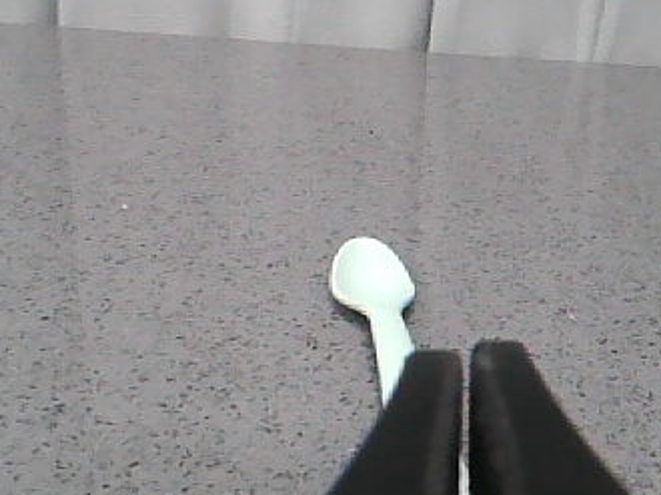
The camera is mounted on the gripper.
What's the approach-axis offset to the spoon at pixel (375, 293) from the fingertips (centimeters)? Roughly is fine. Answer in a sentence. In the gripper's forward direction, the gap from the tips to the spoon at pixel (375, 293) measures 23 centimeters.
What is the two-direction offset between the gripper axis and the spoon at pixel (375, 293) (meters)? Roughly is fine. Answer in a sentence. To line the gripper up with the spoon at pixel (375, 293) in its own frame, it should move 0.03 meters to the left and 0.11 meters down.
